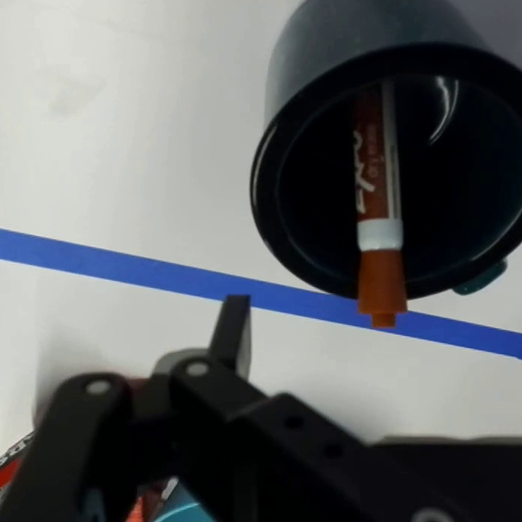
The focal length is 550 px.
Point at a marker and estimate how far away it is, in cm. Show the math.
Location: (383, 300)
Opposite edges: (355, 205), (399, 203)
Apparent size = sqrt((399 - 355)^2 + (205 - 203)^2) = 44 px
Physical size ≈ 1.6 cm
Depth = focal length * physical size / apparent size = 550 * 1.6 / 44 = 20.0 cm
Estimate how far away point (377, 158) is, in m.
0.210
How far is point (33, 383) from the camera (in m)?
0.407
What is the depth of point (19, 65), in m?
0.254
